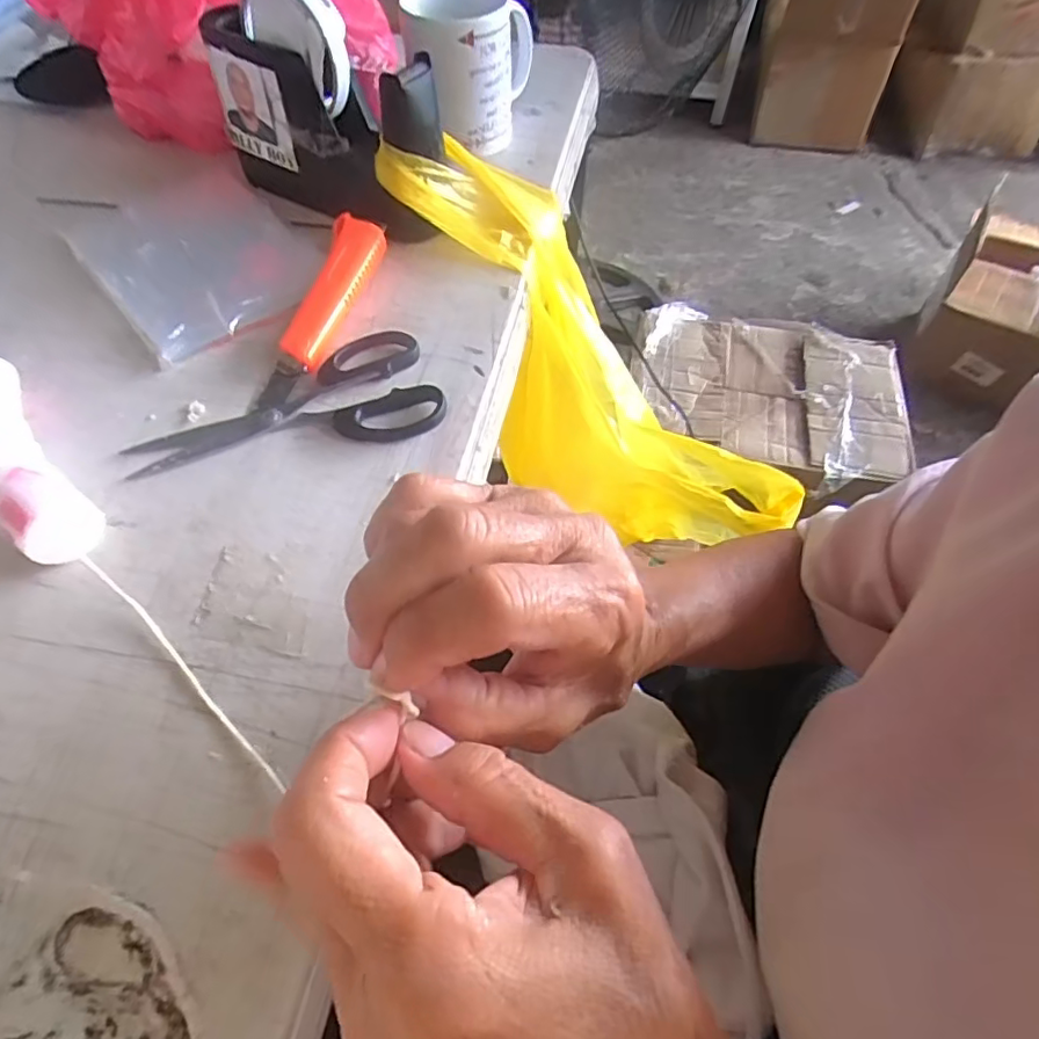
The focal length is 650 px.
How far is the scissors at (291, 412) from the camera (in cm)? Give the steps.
Edge pixels: (121, 454), (432, 384)
Physical span across the view ≈ 18.2 cm
Span in pixels = √((432 − 121)² + (454 − 384)²) = 319 px
Distance from the camera = focal length × physical span / span in pixels = 650 × 18.2 / 319 = 37.1 cm
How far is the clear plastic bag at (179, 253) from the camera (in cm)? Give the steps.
Edge pixels: (136, 333), (325, 243)
Physical span across the view ≈ 15.0 cm
Span in pixels = √((325 − 136)² + (333 − 243)²) = 209 px
Distance from the camera = focal length × physical span / span in pixels = 650 × 15.0 / 209 = 46.7 cm
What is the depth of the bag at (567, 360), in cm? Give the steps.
Edge pixels: (378, 147), (716, 544)
Physical span across the view ≈ 36.8 cm
Span in pixels = √((716 − 378)² + (544 − 147)²) = 521 px
Distance from the camera = focal length × physical span / span in pixels = 650 × 36.8 / 521 = 45.9 cm
